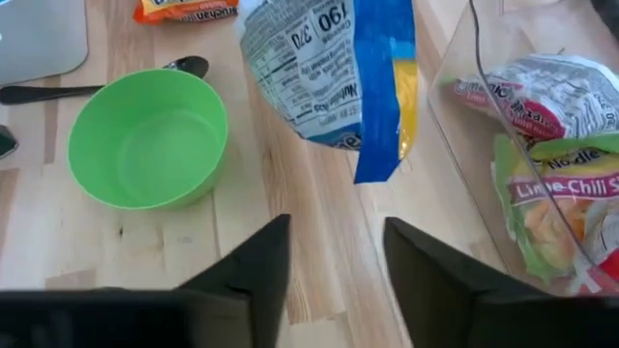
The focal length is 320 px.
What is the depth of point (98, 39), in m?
0.324
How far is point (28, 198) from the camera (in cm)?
26.1
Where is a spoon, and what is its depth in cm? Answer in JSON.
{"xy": [198, 69], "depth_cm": 27.9}
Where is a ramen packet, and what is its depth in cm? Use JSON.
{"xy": [573, 251], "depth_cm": 20.1}
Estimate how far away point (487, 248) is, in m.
0.256
